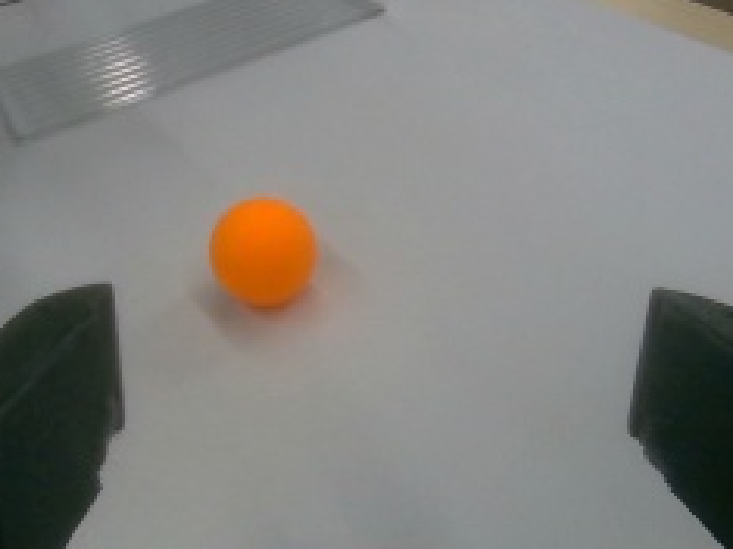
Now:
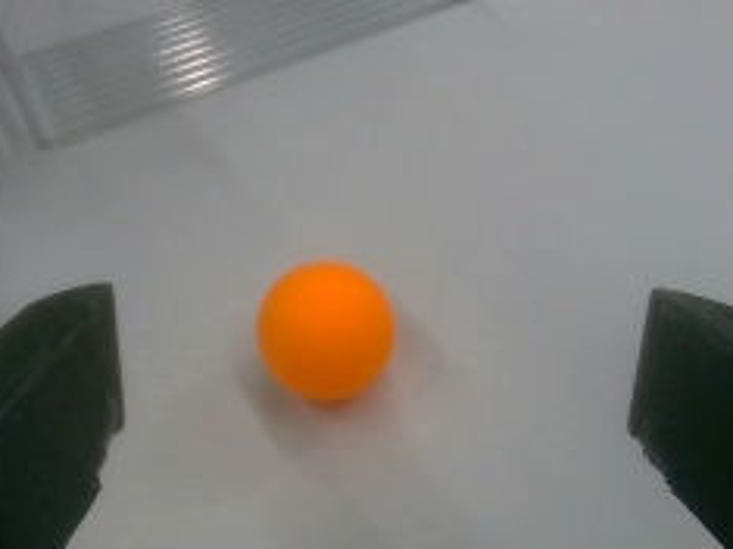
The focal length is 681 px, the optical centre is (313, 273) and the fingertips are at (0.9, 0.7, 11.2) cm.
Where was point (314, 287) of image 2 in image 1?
[253, 216]
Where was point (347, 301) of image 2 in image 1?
[279, 226]
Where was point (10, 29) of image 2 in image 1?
out of view
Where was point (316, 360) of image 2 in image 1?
[256, 268]
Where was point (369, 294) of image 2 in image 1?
[295, 222]
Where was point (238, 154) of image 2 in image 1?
[185, 140]
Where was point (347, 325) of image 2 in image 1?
[279, 245]
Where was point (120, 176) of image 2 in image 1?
[86, 161]
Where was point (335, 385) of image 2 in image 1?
[271, 290]
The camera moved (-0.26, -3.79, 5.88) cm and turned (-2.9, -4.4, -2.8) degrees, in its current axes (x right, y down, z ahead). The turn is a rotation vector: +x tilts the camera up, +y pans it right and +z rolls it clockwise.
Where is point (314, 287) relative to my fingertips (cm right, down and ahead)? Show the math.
Match in image 1: (253, 216)
Lens distortion: small
Corrected for the turn = (253, 216) rotated by (2.9, 4.4, 2.8) degrees = (309, 180)
Parallax in y = 180 - 287 = -107 px
Pixels from centre = 180 - 273 = -93 px
Depth = (focal length * move down - pixels from centre * move ahead) / parallax = (681 * (-3.79) - (-93) * 5.88) / (-107) = (-2580.99 - (-546.84)) / (-107) = -2034.15 / (-107) = 19.0 cm
Right of the camera = (x - centre x) * depth / focal length = (314 - 313) * 19.0 / 681 = 0.0 cm
Down from the camera = (y - centre y) * depth / focal length = (287 - 273) * 19.0 / 681 = 0.4 cm
Offset = (right, down, depth) - fingertips = (0.0, 0.4, 19.0) - (0.9, 0.7, 11.2) = (-0.9, -0.3, 7.8) cm
Between the fingers? no
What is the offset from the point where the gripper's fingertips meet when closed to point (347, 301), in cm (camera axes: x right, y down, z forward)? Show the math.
Match in image 1: (279, 226)
Lens distortion: small
Corrected for the turn = (279, 226) rotated by (2.9, 4.4, 2.8) degrees = (334, 191)
Parallax in y = 191 - 301 = -110 px
Pixels from centre = 191 - 273 = -82 px
Depth = (focal length * move down - pixels from centre * move ahead) / parallax = (681 * (-3.79) - (-82) * 5.88) / (-110) = (-2580.99 - (-482.16)) / (-110) = -2098.83 / (-110) = 19.1 cm
Right of the camera = (x - centre x) * depth / focal length = (347 - 313) * 19.1 / 681 = 1.0 cm
Down from the camera = (y - centre y) * depth / focal length = (301 - 273) * 19.1 / 681 = 0.8 cm
Offset = (right, down, depth) - fingertips = (1.0, 0.8, 19.1) - (0.9, 0.7, 11.2) = (0.1, 0.1, 7.9) cm
Between the fingers? no
